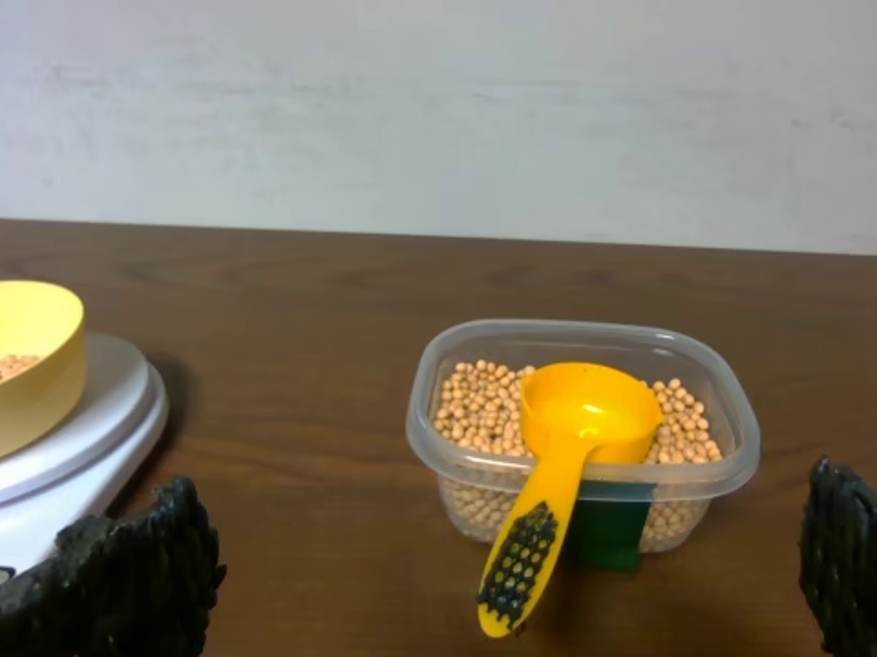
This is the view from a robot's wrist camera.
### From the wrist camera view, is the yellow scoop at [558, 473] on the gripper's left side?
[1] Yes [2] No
2

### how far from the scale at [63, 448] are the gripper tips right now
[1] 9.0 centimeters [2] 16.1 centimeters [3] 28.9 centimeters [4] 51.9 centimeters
3

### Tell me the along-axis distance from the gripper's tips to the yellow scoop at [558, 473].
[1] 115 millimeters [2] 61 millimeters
1

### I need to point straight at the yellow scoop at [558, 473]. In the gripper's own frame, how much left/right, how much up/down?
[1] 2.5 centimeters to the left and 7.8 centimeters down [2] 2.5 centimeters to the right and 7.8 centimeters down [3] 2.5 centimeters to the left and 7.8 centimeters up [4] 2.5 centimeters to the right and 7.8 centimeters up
2

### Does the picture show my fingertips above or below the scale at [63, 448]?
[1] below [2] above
1

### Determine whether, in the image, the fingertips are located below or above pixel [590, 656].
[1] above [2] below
1

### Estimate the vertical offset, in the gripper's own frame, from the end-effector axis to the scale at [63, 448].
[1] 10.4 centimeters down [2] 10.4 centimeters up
1

